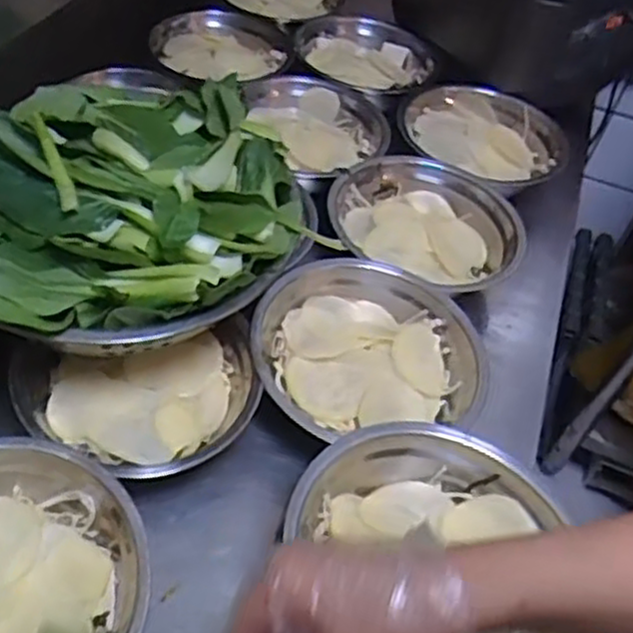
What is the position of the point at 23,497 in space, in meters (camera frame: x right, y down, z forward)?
(-0.210, 0.130, 0.525)

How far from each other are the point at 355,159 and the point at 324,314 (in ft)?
0.85

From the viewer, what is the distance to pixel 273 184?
591 millimetres

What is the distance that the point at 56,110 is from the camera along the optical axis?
560mm

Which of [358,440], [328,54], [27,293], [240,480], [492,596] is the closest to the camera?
[492,596]

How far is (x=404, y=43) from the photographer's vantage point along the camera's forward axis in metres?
1.02

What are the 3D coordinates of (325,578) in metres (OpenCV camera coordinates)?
(0.003, 0.120, 0.361)

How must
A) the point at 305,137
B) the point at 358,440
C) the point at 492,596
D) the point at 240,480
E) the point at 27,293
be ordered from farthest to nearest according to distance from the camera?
the point at 305,137 > the point at 240,480 > the point at 358,440 > the point at 27,293 > the point at 492,596

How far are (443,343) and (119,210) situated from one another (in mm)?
316

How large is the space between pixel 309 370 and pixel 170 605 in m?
0.20

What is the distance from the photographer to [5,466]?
1.686 ft

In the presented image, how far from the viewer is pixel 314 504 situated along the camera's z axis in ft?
1.69

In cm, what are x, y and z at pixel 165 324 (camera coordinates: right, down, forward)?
(-10.5, 0.6, 50.6)

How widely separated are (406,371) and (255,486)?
15.9 centimetres

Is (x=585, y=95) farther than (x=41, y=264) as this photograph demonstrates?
Yes

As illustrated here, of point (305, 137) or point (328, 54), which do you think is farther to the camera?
point (328, 54)

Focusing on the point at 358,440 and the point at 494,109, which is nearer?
the point at 358,440

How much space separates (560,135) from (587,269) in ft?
1.88

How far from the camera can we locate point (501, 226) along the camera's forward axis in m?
0.79

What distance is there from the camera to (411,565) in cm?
36.7

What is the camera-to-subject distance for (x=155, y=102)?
61.5 centimetres

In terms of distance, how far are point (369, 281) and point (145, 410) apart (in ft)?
0.79

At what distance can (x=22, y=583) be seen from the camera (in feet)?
1.54
